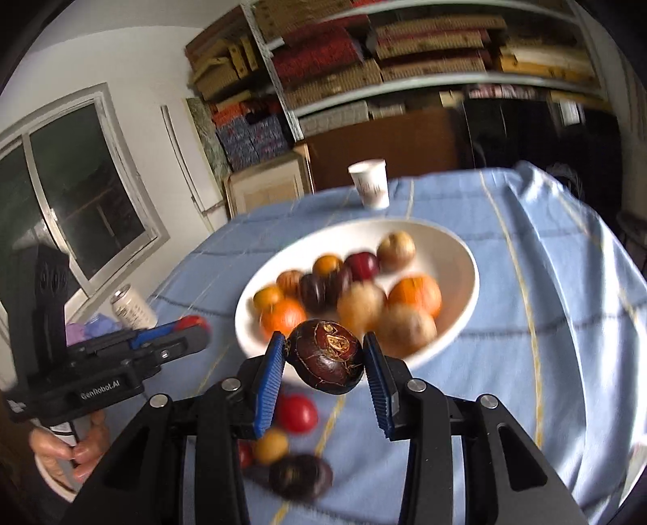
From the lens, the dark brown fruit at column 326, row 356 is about 4 in away.
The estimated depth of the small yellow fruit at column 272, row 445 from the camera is 6 in.
